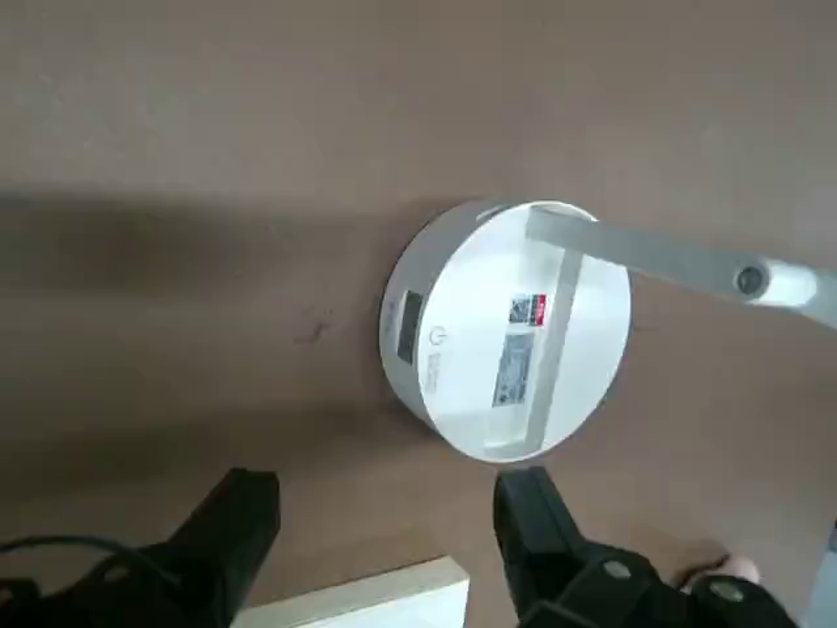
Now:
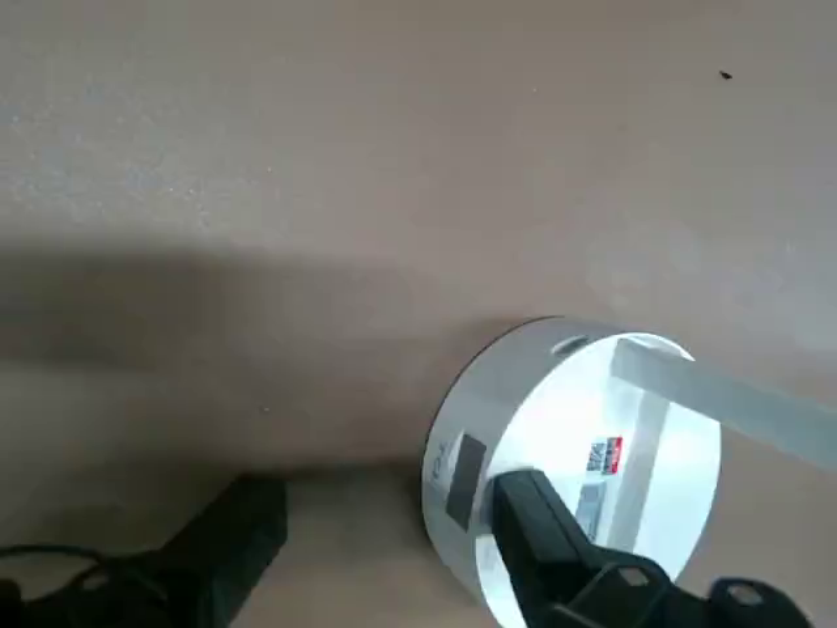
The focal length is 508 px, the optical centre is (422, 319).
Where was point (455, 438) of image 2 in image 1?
[401, 297]
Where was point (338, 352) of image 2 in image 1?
[298, 230]
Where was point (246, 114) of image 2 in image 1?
[197, 25]
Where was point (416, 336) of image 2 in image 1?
[364, 216]
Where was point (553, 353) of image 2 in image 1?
[477, 221]
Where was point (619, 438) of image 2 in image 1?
[543, 296]
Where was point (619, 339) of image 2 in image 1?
[531, 206]
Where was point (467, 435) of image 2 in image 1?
[410, 292]
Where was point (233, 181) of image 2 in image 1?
[193, 86]
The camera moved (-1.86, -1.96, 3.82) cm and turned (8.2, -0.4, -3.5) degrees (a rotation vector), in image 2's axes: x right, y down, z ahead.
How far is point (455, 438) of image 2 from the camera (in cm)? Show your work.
Match in image 1: (401, 297)
Lens distortion: small
Corrected for the turn = (401, 297) rotated by (-8.2, 0.4, 3.5) degrees = (404, 369)
Disparity in y = 369 - 438 = -69 px
Pixels from centre = 369 - 319 = 50 px
Depth = (focal length * move down - pixels from centre * move ahead) / disparity = (508 * (-1.96) - 50 * 3.82) / (-69) = (-995.68 - 191) / (-69) = -1186.68 / (-69) = 17.2 cm
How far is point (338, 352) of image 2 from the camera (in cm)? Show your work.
Match in image 1: (298, 230)
Lens distortion: small
Corrected for the turn = (298, 230) rotated by (-8.2, 0.4, 3.5) degrees = (307, 297)
Disparity in y = 297 - 352 = -55 px
Pixels from centre = 297 - 319 = -22 px
Depth = (focal length * move down - pixels from centre * move ahead) / disparity = (508 * (-1.96) - (-22) * 3.82) / (-55) = (-995.68 - (-84.04)) / (-55) = -911.64 / (-55) = 16.6 cm
